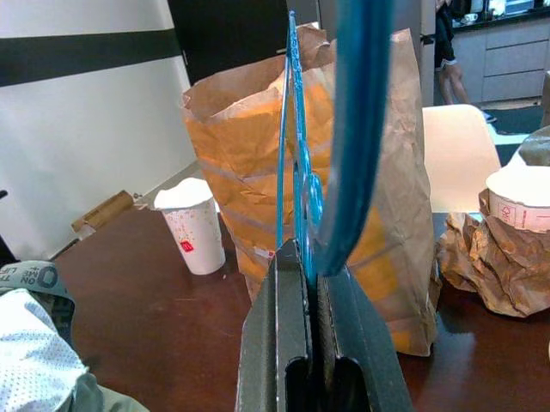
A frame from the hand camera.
Which of these two is further from the camera: point (408, 263), point (245, 398)? Reply in plain English.
Answer:
That would be point (408, 263).
distance from camera to point (207, 312)? Reply in plain English.
Answer:
I'd estimate 16.9 inches.
Figure out the depth difference between point (533, 243) and the closer point (286, 287)
Reply in plain English.
Answer:
My estimate is 8.6 inches.
What distance separates point (396, 278) from the camera? Reply in plain English.
Answer:
Around 10.5 inches.
depth from camera for point (422, 245)
Reply in plain English.
Answer:
10.5 inches or so.
Could you tell me how far apart point (286, 287) and point (422, 245) really are? Reply in plain English.
Answer:
approx 8.7 inches
What's the length of the vector from point (408, 263) to point (533, 243)? Reply in plain English.
Answer:
Estimated: 5.0 inches.
